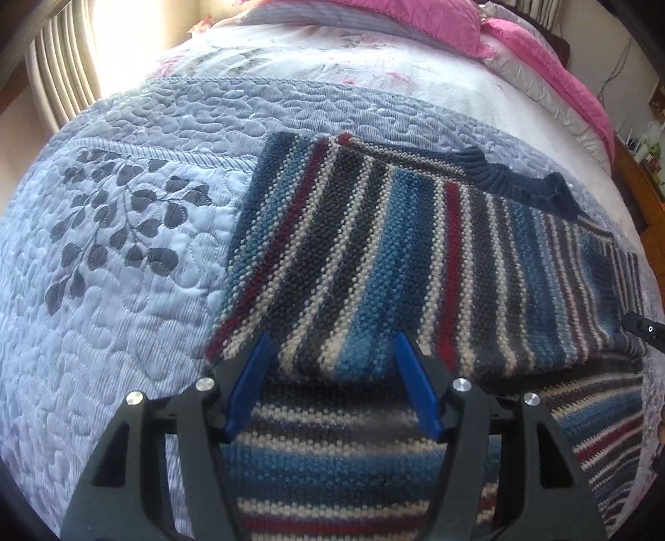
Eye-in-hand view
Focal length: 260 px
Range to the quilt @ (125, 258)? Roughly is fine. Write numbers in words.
thirteen centimetres

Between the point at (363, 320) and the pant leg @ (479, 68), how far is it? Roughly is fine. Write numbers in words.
pant leg not found

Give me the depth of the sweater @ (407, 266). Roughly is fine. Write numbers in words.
fifteen centimetres

